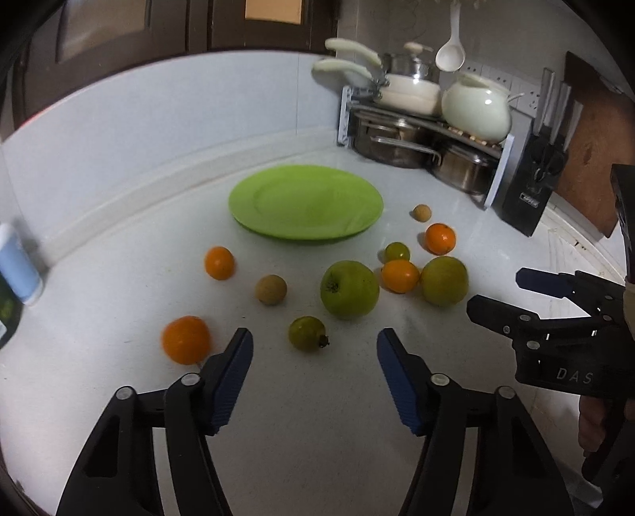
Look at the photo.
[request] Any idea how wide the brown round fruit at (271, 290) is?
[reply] 2.8 centimeters
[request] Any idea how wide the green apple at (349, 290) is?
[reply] 5.0 centimeters
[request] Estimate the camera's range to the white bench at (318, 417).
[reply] 15.3 centimeters
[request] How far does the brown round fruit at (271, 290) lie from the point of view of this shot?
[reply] 21.3 centimeters
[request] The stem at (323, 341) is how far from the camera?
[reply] 18.0 centimeters
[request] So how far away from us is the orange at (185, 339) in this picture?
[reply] 15.5 centimeters
